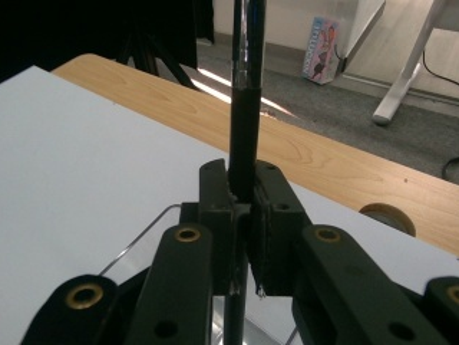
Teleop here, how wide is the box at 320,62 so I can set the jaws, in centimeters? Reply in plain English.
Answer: The physical width of the box at 320,62 comes out to 12.8 cm.
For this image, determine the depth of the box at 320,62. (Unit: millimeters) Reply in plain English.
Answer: The estimated depth of the box at 320,62 from the camera is 1438 mm.
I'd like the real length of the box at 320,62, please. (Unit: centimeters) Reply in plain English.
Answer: End to end, the box at 320,62 spans about 28.3 cm.
